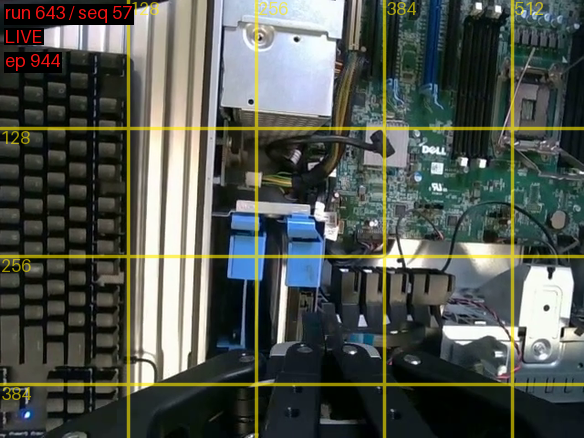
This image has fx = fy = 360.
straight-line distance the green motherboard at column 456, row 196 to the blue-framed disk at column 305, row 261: 235 mm
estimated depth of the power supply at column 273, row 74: 198 mm
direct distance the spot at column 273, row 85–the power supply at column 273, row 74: 6 mm
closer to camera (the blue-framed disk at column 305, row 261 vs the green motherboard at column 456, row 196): The blue-framed disk
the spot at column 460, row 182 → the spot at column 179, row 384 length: 364 mm
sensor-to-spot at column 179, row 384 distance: 89 mm
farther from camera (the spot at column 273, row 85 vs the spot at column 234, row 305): The spot at column 234, row 305
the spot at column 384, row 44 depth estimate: 351 mm
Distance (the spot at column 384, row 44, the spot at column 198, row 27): 182 mm
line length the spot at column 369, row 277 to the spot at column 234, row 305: 112 mm
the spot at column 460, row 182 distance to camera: 377 mm
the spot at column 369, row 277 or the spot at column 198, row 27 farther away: The spot at column 198, row 27
